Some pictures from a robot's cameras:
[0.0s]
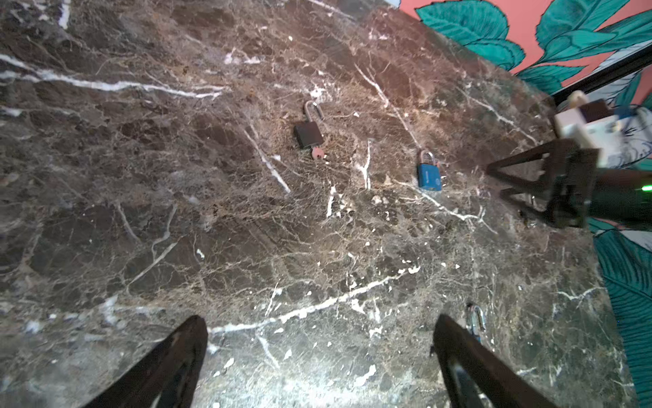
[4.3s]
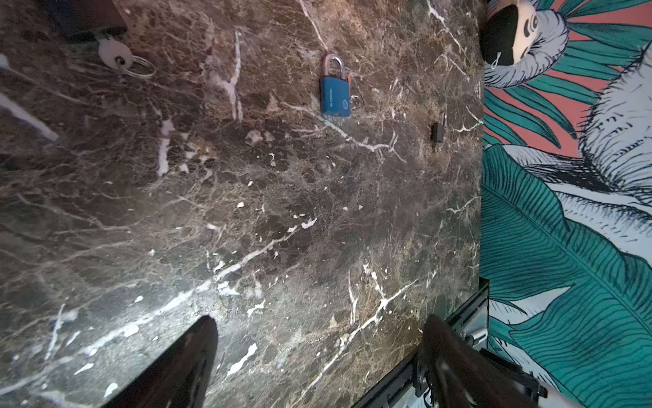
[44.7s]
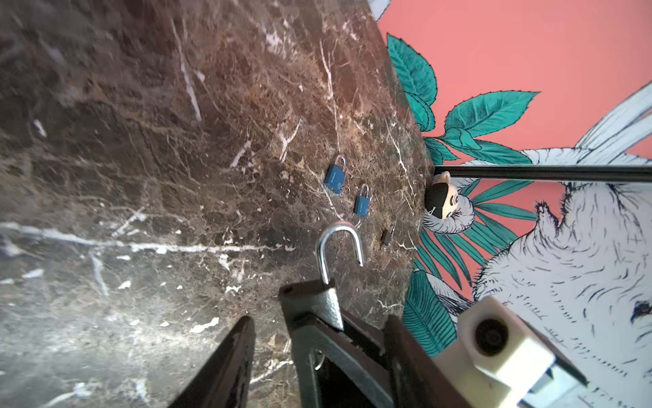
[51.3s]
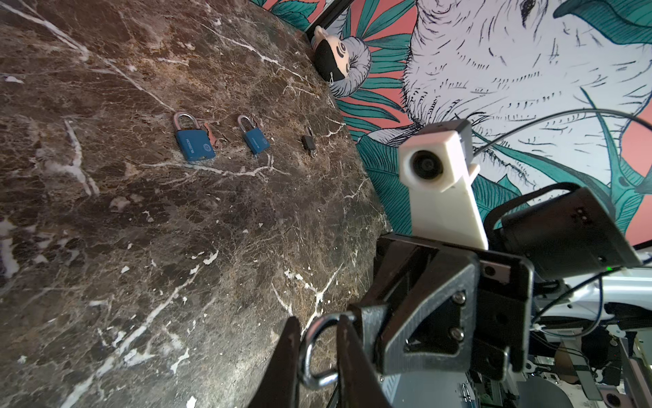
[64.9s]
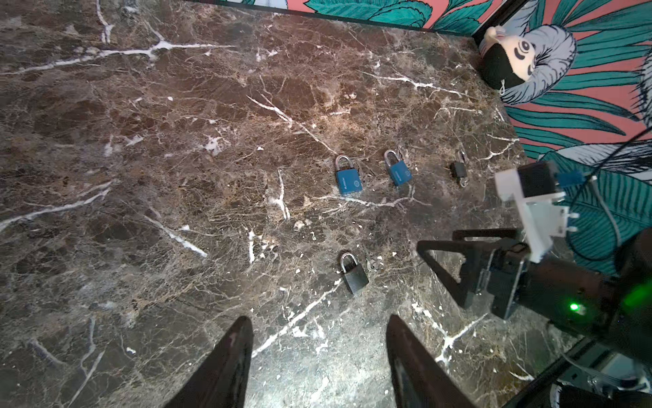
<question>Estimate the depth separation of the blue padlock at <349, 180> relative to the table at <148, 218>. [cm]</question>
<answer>9.0</answer>
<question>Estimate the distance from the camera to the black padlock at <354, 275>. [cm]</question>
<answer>32.6</answer>
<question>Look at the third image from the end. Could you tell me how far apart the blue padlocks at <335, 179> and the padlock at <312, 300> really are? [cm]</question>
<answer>27.9</answer>
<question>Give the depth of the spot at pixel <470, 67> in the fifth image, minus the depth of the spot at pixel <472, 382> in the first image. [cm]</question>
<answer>51.6</answer>
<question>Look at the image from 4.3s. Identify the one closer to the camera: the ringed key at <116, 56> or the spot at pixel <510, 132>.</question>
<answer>ringed key at <116, 56></answer>
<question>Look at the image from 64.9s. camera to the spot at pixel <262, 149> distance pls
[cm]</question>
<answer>34.5</answer>
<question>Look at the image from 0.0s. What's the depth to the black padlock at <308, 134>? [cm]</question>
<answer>28.5</answer>
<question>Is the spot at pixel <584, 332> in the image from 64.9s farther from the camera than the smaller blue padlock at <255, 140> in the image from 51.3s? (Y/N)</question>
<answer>N</answer>
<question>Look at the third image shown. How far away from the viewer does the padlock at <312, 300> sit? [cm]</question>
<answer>12.3</answer>
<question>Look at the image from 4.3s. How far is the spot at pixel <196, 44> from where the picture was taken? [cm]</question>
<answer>17.8</answer>
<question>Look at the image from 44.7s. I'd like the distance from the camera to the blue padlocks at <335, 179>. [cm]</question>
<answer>38.9</answer>
